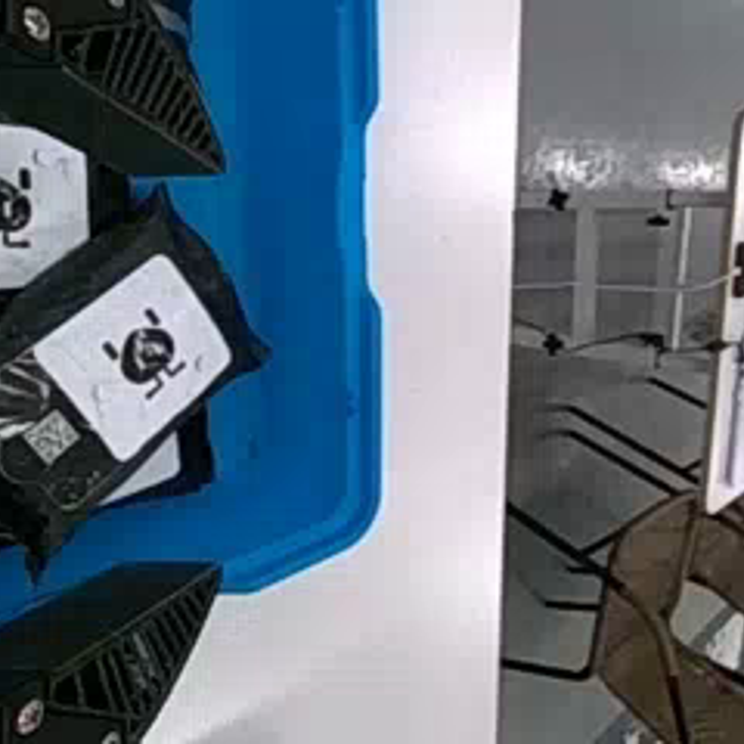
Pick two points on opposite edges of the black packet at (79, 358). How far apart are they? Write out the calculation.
Actual size ≈ 7.5 cm
Edges: (25, 289), (153, 452)
Size in pixels = sqrt((153 - 25)^2 + (452 - 289)^2) = 207 px
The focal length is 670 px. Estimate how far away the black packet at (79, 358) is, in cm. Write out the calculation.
Distance from the camera = focal length * actual size / size in pixels = 670 * 7.5 / 207 = 24.3 cm
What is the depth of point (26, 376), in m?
0.221
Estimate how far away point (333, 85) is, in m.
0.288
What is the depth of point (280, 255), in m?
0.326
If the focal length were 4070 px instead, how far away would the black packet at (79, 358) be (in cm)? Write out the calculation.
Distance from the camera = focal length * actual size / size in pixels = 4070 * 7.5 / 207 = 147.5 cm
